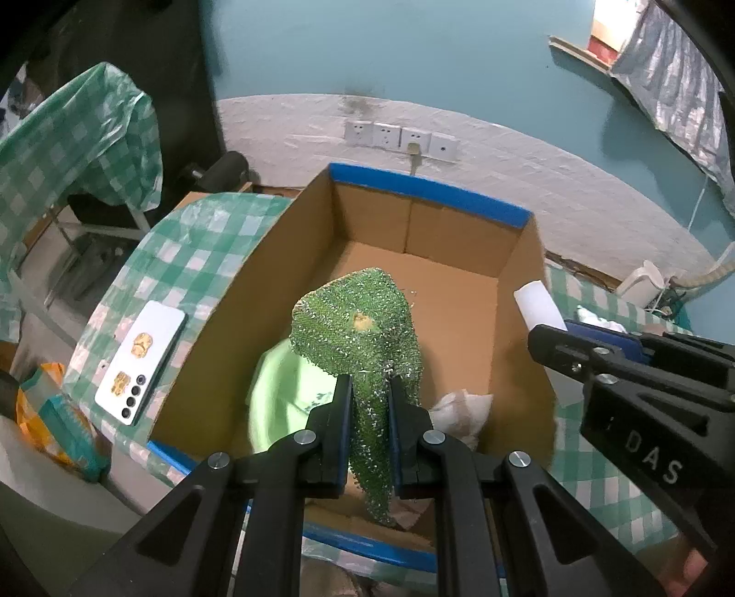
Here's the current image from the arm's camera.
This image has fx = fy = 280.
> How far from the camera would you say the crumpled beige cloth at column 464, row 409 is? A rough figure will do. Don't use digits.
Eight inches
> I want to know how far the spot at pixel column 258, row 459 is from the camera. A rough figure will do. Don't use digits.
Three inches
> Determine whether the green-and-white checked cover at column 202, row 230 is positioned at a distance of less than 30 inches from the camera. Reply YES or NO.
YES
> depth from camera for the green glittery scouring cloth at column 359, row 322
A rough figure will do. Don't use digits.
Five inches
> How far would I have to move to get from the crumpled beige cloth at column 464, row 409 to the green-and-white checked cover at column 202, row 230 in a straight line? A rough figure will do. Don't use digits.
Seventeen inches
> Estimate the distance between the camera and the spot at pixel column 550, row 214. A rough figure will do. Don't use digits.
Twenty-nine inches
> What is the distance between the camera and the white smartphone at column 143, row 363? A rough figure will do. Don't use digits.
Ten inches
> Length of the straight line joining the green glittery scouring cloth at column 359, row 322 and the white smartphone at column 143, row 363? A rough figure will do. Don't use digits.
Eleven inches
